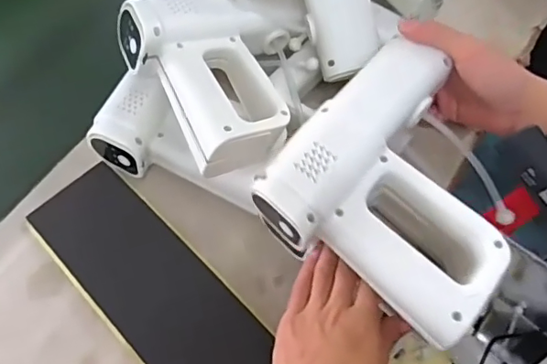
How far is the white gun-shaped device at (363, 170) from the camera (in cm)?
41.5
